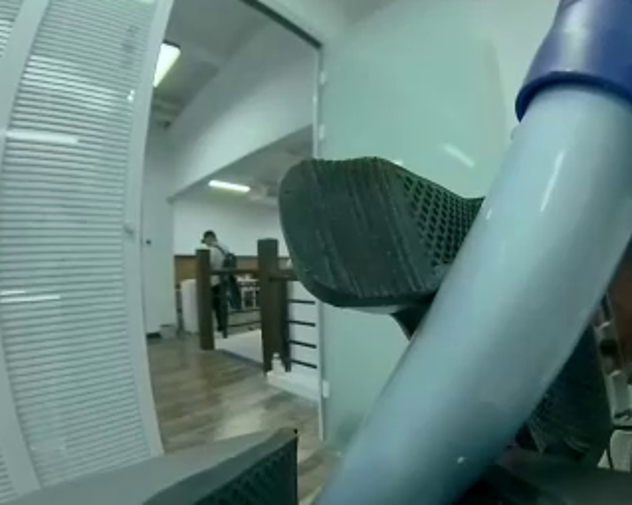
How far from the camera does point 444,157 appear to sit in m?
1.22

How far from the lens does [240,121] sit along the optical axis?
11.238ft

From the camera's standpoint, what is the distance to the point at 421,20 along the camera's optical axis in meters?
1.28

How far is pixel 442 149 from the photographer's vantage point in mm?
1224

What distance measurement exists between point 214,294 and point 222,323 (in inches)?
17.94

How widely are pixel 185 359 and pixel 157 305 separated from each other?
1475 mm

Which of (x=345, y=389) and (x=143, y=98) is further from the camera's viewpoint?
(x=345, y=389)

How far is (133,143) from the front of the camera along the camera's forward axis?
3.329 feet

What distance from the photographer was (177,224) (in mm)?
4723

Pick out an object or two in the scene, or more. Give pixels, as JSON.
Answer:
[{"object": "mop handle", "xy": [500, 353]}]

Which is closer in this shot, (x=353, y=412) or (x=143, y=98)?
(x=143, y=98)

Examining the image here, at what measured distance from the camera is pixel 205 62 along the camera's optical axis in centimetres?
374.4

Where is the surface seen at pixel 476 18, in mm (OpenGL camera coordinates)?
(688, 1089, -1082)

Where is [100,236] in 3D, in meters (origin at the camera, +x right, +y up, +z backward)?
(-0.737, 0.068, -0.930)

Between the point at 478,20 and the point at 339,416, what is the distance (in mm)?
2192

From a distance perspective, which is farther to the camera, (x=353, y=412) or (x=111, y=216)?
(x=353, y=412)

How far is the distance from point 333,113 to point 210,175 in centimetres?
272.5

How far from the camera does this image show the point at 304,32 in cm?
166.4
